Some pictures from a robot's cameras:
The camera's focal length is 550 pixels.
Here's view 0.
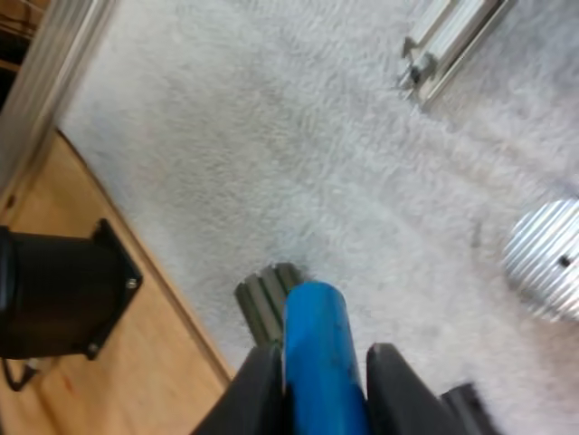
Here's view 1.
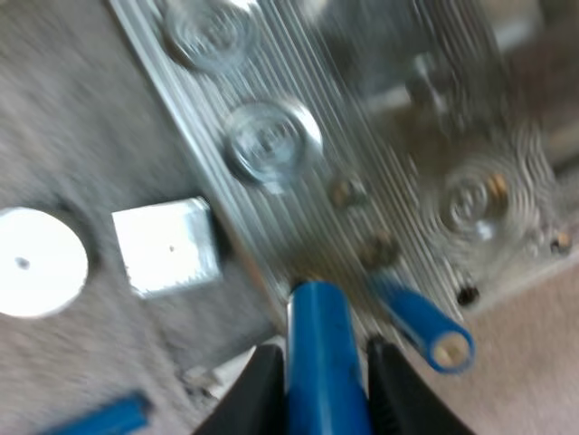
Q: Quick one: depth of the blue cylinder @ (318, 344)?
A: Approx. 11.5 centimetres
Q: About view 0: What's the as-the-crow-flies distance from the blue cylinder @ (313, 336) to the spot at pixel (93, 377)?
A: Approx. 39.5 centimetres
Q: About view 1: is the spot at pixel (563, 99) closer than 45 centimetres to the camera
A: Yes
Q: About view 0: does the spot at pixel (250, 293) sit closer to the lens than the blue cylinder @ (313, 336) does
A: No
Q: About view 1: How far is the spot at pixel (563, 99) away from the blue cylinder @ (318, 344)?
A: Approx. 18.5 centimetres
